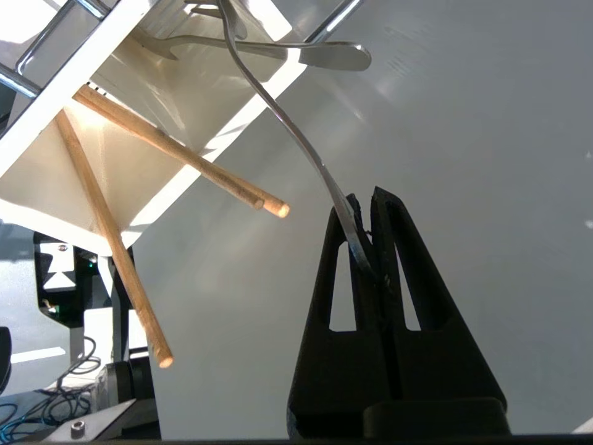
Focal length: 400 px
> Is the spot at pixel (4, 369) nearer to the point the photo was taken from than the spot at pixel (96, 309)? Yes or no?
Yes
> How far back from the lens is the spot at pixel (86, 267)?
66.3 centimetres
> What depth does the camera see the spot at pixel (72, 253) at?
64.0 centimetres
